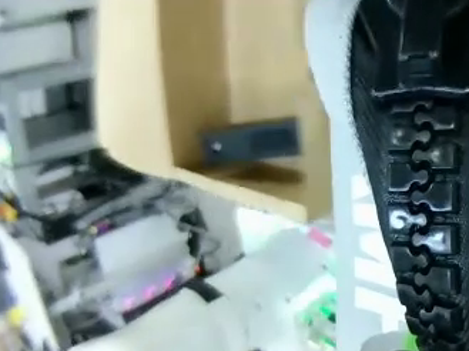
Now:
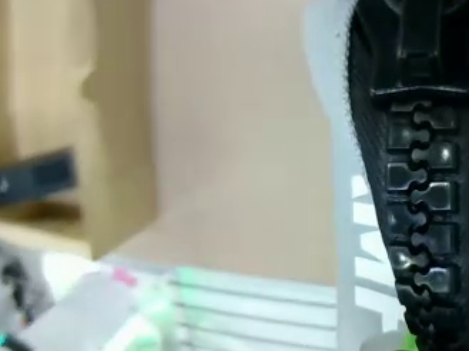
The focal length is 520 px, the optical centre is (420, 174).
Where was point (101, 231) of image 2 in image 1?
[317, 197]
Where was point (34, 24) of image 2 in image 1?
[254, 4]
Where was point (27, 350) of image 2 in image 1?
[215, 295]
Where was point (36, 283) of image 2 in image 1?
[214, 233]
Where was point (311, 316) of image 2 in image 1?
out of view
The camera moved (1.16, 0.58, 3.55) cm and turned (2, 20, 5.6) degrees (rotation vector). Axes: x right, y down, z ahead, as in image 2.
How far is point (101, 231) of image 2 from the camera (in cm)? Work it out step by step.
In image 1: (317, 197)
Lens distortion: too large to triangulate
Depth by eye ≈ 31.5 cm
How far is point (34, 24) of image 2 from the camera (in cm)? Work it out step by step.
In image 1: (254, 4)
Lens distortion: too large to triangulate
Depth by eye ≈ 35.6 cm
